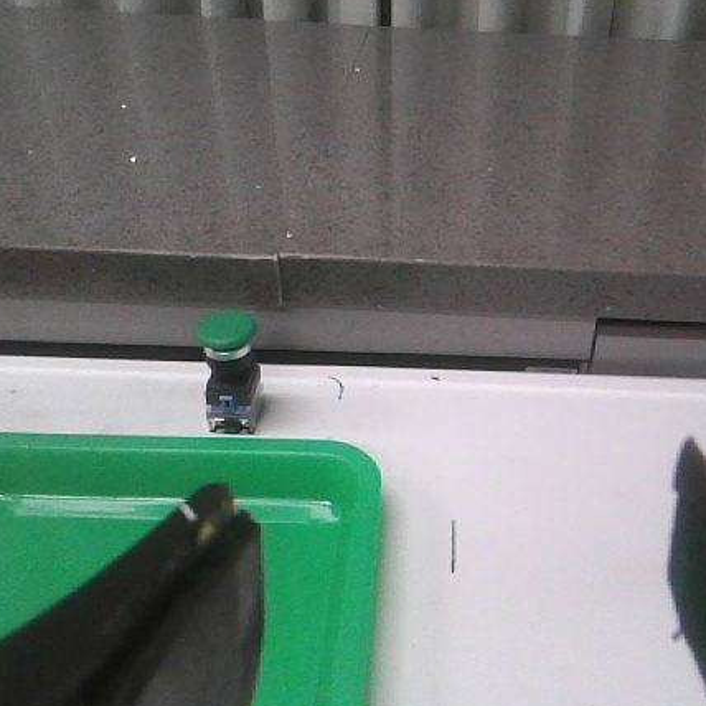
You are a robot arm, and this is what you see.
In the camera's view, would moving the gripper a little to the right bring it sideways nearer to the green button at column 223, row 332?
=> no
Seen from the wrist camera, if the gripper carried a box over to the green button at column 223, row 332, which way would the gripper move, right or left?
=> left
